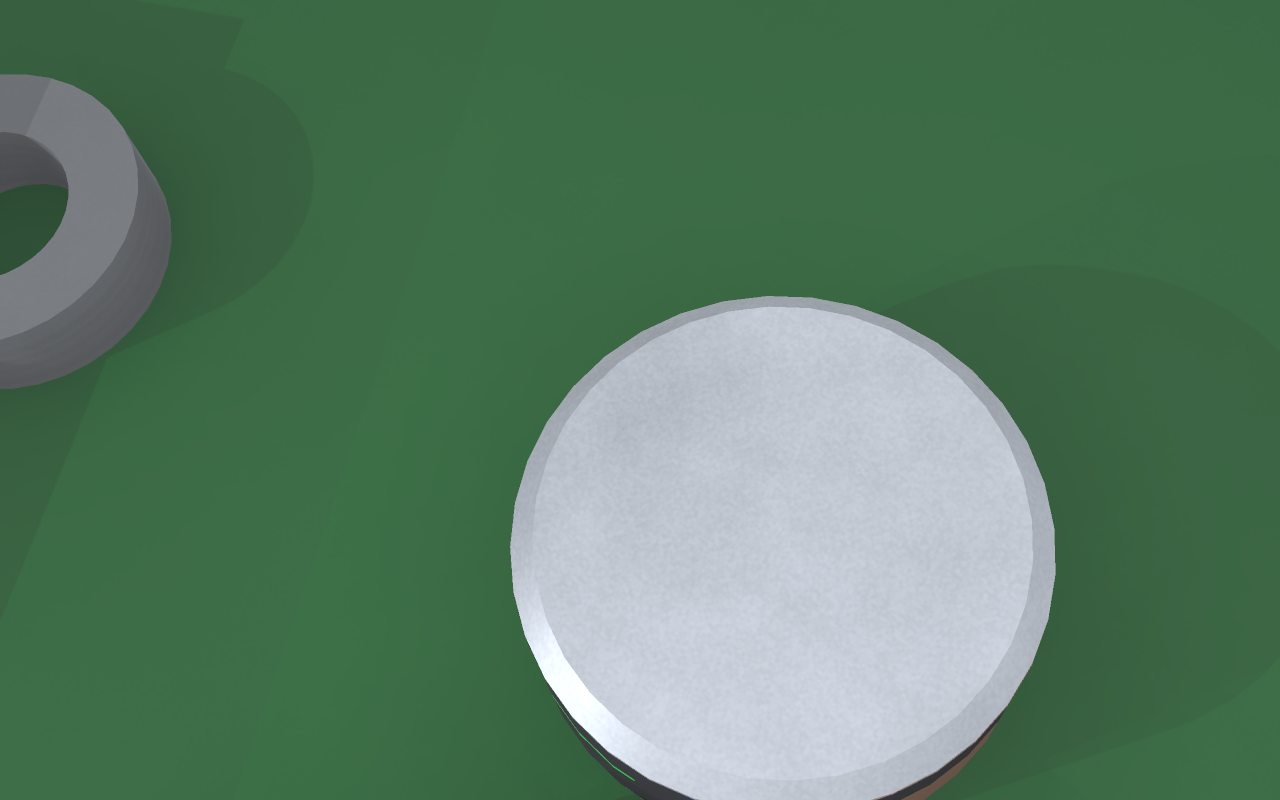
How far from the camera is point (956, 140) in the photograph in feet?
1.05

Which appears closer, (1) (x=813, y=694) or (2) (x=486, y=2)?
(1) (x=813, y=694)

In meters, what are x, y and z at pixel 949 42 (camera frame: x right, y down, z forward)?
(0.062, -0.072, 0.328)

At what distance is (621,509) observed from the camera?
25.6 centimetres

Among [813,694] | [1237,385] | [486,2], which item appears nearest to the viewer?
[813,694]

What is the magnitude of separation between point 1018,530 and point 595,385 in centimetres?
7.0

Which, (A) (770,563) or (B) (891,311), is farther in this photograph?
(B) (891,311)

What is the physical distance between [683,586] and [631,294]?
0.08 metres

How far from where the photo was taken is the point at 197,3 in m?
0.34

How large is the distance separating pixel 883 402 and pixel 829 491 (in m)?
0.02

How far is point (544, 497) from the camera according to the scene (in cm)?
25.7

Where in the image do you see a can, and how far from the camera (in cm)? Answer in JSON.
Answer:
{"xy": [782, 557], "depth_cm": 25.1}

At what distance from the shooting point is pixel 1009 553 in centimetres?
24.9

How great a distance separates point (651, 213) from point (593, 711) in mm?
110

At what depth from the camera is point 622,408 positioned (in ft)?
0.86

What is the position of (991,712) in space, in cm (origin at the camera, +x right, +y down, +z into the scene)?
(5.2, 4.6, 24.2)

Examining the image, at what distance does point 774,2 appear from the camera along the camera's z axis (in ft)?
1.10

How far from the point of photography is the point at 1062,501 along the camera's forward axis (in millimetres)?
288
